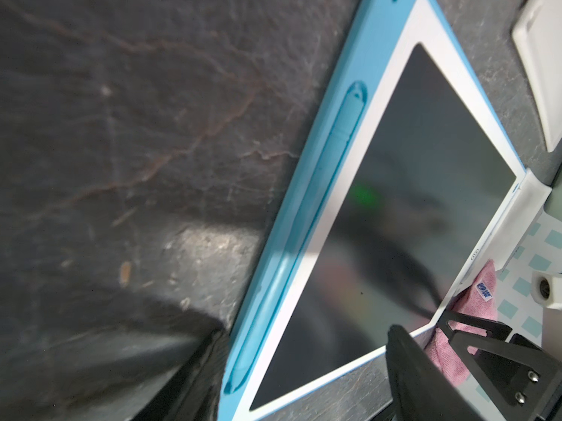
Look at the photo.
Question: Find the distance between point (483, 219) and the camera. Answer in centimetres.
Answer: 21.2

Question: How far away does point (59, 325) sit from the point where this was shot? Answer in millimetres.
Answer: 76

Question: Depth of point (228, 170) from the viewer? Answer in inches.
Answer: 2.9

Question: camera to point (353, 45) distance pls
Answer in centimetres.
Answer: 6.7

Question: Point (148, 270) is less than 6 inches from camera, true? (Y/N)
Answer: Y.

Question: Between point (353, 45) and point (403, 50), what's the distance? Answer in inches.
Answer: 0.8

